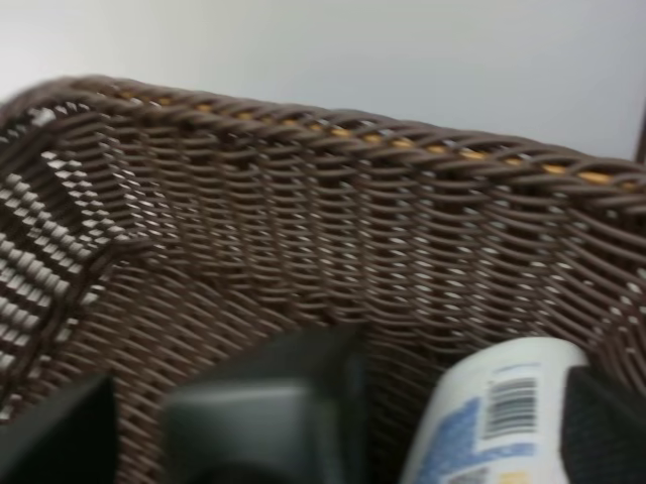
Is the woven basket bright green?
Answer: No, the woven basket is dark brown.
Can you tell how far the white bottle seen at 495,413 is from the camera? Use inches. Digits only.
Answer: 6.7
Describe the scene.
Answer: The camera looks into a dark brown woven basket in front of a plain pale background. Inside is a rounded white container with a barcode and blue and yellow printing, near a blurry dark blocky shape. Dark, out-of-focus shapes also show at the lower left and right edges.
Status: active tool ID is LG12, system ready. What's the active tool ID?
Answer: The active tool ID is LG12.
